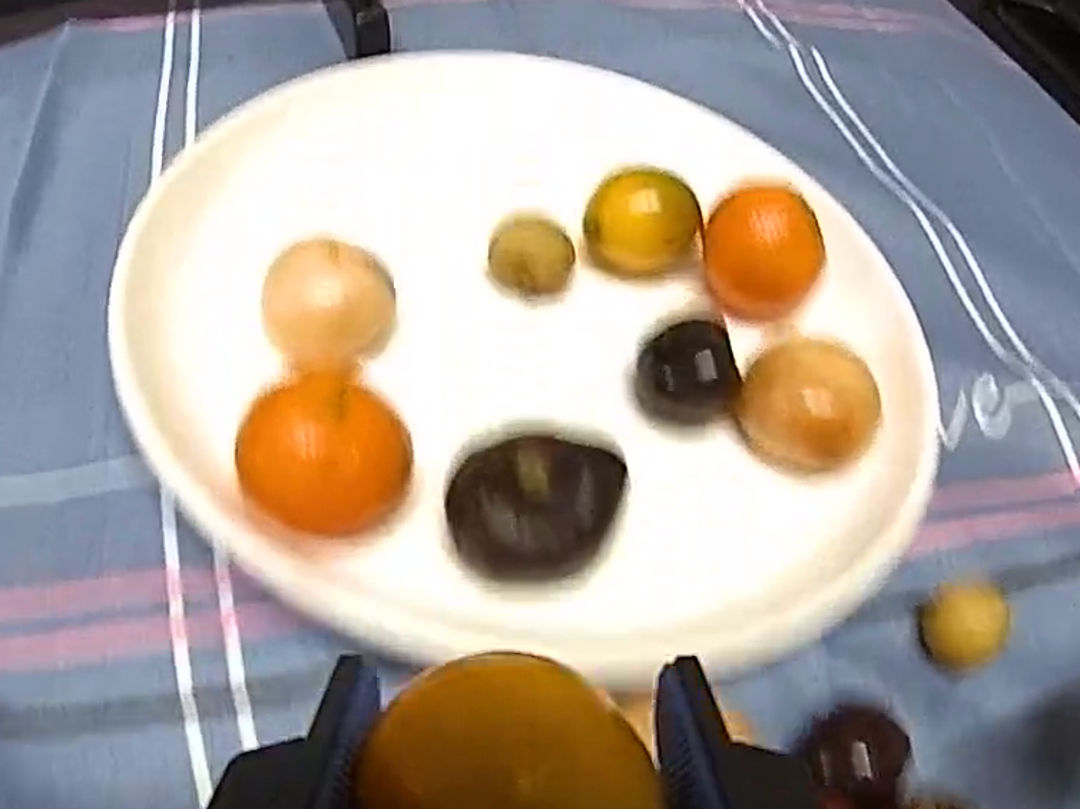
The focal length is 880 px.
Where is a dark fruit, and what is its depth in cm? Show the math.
Location: (526, 503)
Opposite edges: (446, 506), (620, 506)
Size in pixels = 620 − 446 = 174 px
True size ≈ 4.4 cm
Depth = focal length × true size / size in pixels = 880 × 4.4 / 174 = 22.3 cm
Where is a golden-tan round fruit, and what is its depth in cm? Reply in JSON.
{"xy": [510, 806], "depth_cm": 9.2}
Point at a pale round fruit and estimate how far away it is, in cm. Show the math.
Location: (327, 295)
Opposite edges: (261, 303), (394, 303)
Size in pixels = 394 − 261 = 133 px
True size ≈ 3.9 cm
Depth = focal length × true size / size in pixels = 880 × 3.9 / 133 = 25.8 cm
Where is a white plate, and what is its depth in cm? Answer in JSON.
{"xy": [732, 560], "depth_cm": 24.3}
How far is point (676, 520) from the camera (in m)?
0.25
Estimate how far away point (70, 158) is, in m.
0.31
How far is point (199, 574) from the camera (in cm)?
22.2
